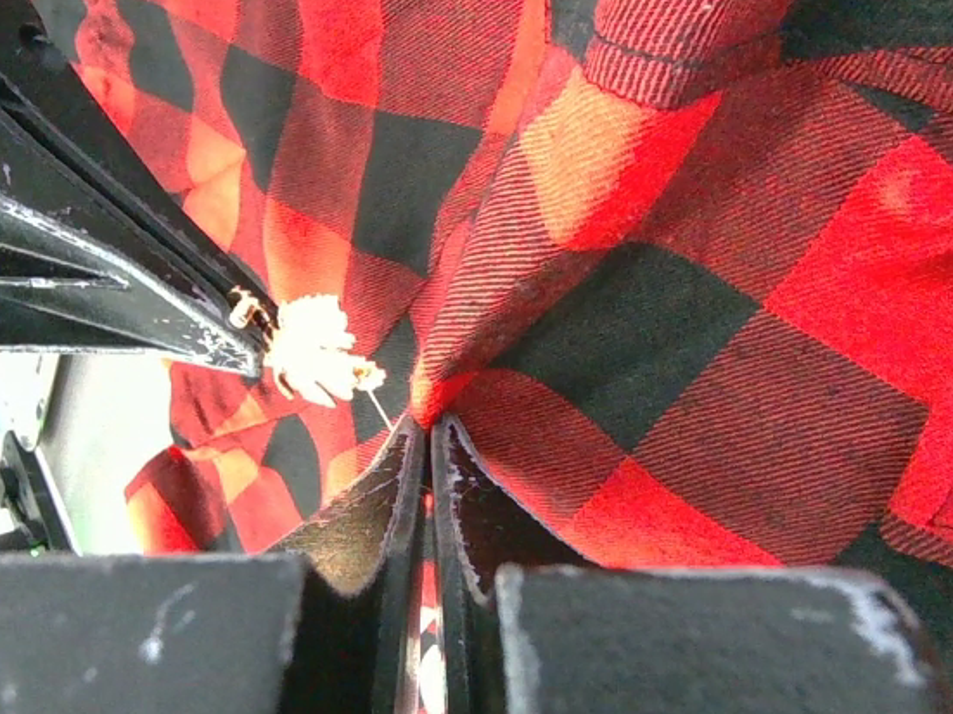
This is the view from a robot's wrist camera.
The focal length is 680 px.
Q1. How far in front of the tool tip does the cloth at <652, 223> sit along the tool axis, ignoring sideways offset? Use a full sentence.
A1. Projected onto the approach axis, the distance from the fingertips to the cloth at <652, 223> comes to 1.7 cm.

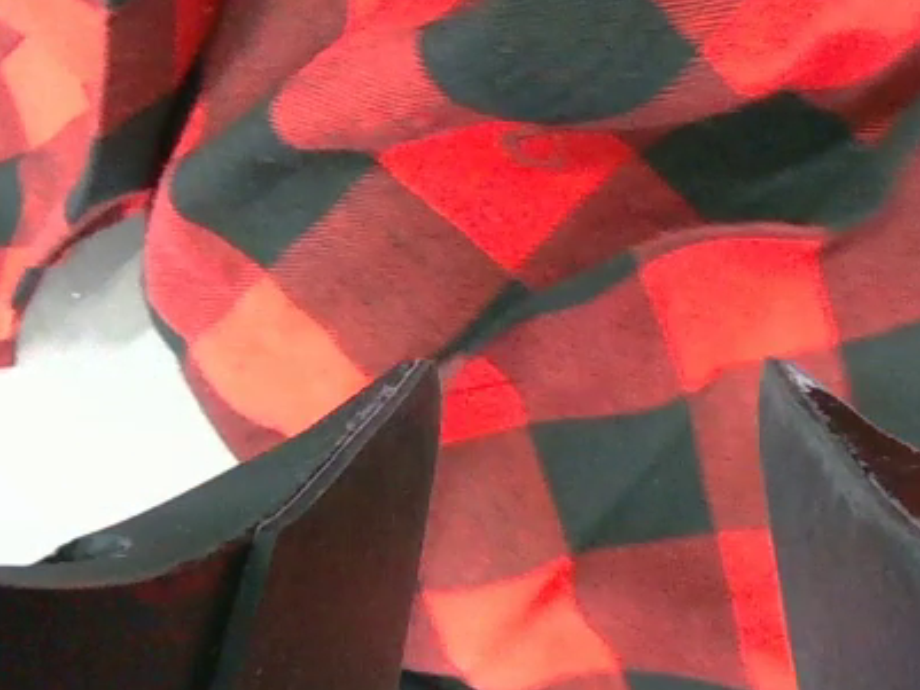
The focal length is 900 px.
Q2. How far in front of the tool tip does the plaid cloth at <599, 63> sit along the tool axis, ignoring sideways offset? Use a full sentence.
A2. Projected onto the approach axis, the distance from the fingertips to the plaid cloth at <599, 63> comes to 4.1 cm.

